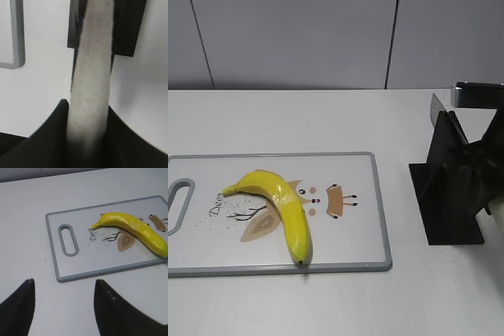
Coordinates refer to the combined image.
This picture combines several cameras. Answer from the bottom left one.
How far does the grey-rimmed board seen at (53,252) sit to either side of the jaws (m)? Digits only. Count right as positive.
-0.023

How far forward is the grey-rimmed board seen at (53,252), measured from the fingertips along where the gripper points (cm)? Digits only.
29.0

